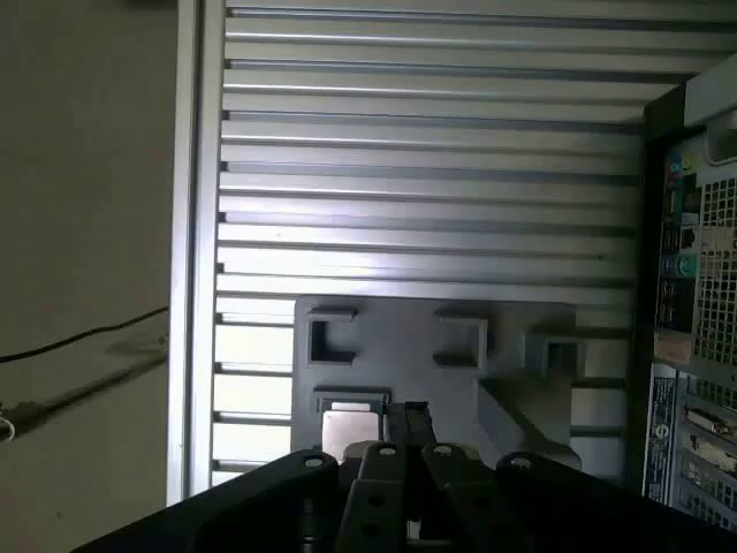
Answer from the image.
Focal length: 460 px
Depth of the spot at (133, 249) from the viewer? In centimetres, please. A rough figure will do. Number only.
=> 119
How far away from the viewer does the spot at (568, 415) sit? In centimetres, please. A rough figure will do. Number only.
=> 35
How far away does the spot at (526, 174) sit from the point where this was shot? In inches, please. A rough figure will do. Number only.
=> 14
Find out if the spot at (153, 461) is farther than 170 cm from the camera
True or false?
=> false
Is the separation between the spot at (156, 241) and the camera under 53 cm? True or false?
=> false
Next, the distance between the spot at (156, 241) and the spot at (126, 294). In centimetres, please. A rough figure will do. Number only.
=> 16
